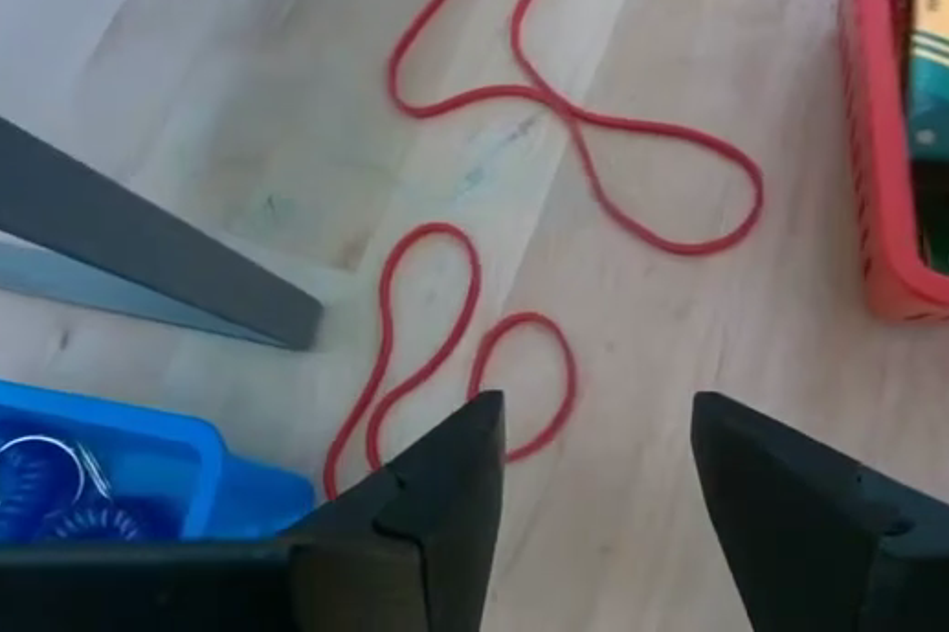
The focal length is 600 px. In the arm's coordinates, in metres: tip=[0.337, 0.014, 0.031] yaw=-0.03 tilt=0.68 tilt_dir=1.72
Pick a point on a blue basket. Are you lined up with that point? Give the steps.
Blue basket: pixel (234, 500)
Going straight down, the gripper lands at: (610, 433)
Offset right in the picture ≈ -0.069 m
Offset up in the picture ≈ -0.016 m
Picture right, in the arm's axes = (cos(yaw), sin(yaw)) = (cos(-0.03), sin(-0.03)) = (1.000, -0.030)
Picture up, in the arm's axes = (-sin(yaw), cos(yaw)) = (0.030, 1.000)
Move = offset right × picture right + offset up × picture up = -0.069 × (1.000, -0.030) + (-0.016) × (0.030, 1.000) = (-0.069, -0.014) m
Target = tip + move = (0.337, 0.014) + (-0.069, -0.014) = (0.268, 0.000) m
Length of the move = √((-0.069)² + (-0.014)²) = 0.070 m
Lined up (within 0.02 m)? 0.070 ≥ 0.02, so no
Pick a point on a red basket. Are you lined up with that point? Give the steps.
Red basket: pixel (915, 293)
Going straight down, the gripper lands at: (610, 433)
Offset right in the picture ≈ 0.049 m
Offset up in the picture ≈ 0.013 m
Picture right, in the arm's axes = (cos(yaw), sin(yaw)) = (cos(-0.03), sin(-0.03)) = (1.000, -0.030)
Picture up, in the arm's axes = (-sin(yaw), cos(yaw)) = (0.030, 1.000)
Move = offset right × picture right + offset up × picture up = 0.049 × (1.000, -0.030) + 0.013 × (0.030, 1.000) = (0.049, 0.012) m
Target = tip + move = (0.337, 0.014) + (0.049, 0.012) = (0.386, 0.026) m
Length of the move = √(0.049² + 0.012²) = 0.050 m
Lined up (within 0.02 m)? 0.050 ≥ 0.02, so no
